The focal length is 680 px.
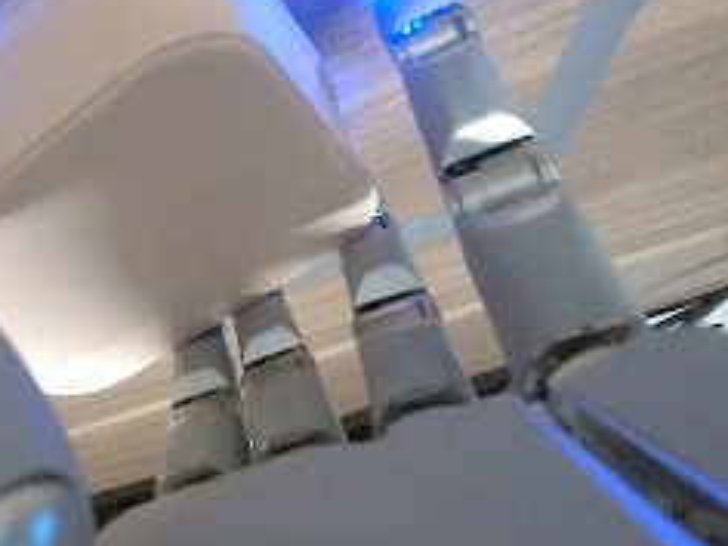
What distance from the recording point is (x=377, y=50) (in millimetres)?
172

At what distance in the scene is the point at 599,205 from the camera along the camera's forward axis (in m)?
0.291

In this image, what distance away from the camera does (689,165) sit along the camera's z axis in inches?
11.51

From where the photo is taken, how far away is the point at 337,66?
0.169 m

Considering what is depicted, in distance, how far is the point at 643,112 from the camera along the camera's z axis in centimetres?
24.7

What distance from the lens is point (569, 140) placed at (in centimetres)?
24.3

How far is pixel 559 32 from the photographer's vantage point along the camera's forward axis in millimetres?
196

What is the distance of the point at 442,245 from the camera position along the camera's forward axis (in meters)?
0.265
